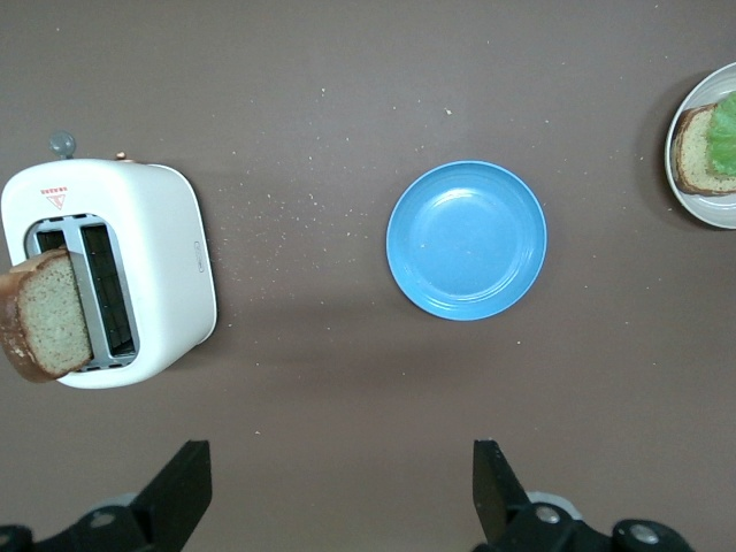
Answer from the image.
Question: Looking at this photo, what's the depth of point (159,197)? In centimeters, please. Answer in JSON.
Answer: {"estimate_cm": 45.6}

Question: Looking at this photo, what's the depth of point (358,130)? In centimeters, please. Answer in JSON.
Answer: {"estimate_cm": 54.9}

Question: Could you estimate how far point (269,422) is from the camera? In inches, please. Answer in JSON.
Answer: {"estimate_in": 24.3}

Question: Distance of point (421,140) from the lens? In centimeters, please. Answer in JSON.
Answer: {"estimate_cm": 55.2}

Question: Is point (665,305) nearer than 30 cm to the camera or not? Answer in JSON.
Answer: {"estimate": false}

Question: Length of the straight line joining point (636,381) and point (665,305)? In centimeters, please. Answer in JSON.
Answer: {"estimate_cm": 11.0}

